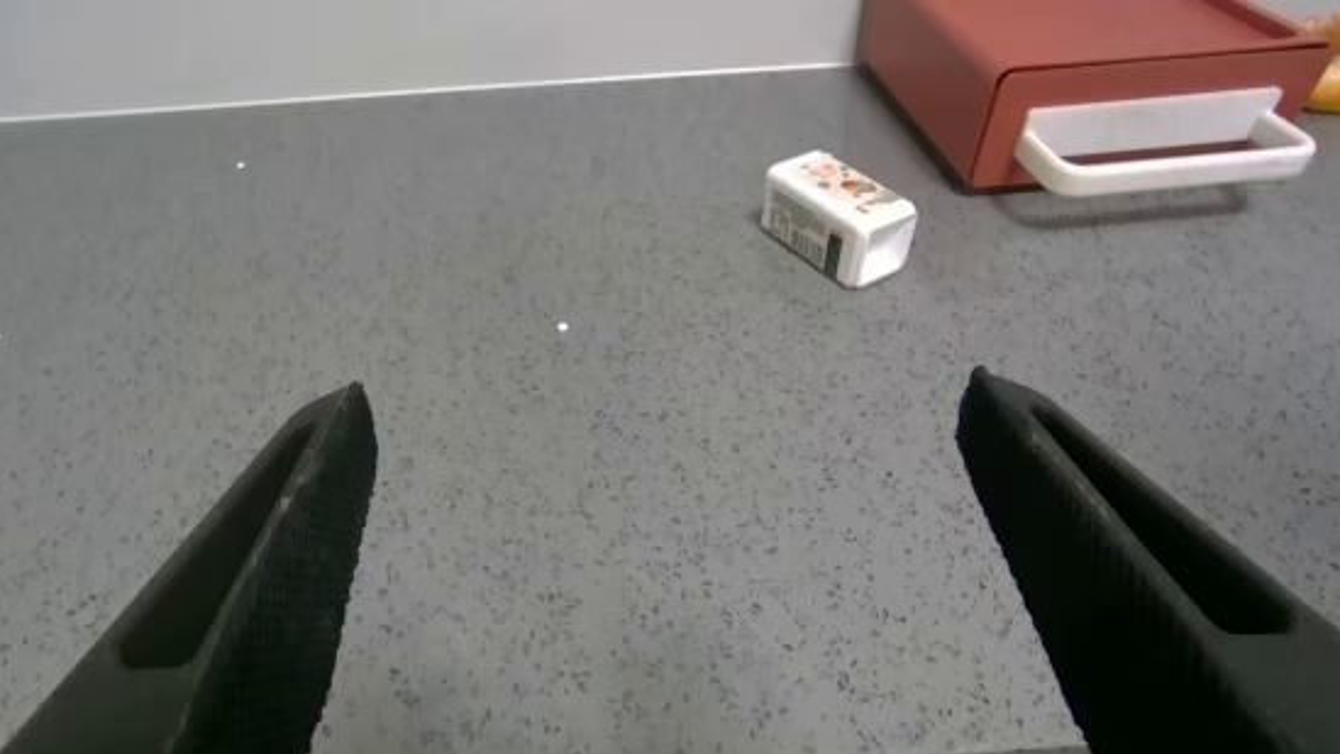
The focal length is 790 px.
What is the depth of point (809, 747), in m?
0.26
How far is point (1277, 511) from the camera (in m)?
0.32
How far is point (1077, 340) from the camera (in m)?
0.39
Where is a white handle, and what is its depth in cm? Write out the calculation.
Pixel: (1185, 120)
Edge pixels: (1019, 156), (1298, 130)
Size in the image = √((1298 - 1019)² + (156 - 130)²) = 280 px
True size ≈ 15.4 cm
Depth = focal length · true size / size in the image = 790 · 15.4 / 280 = 43.5 cm
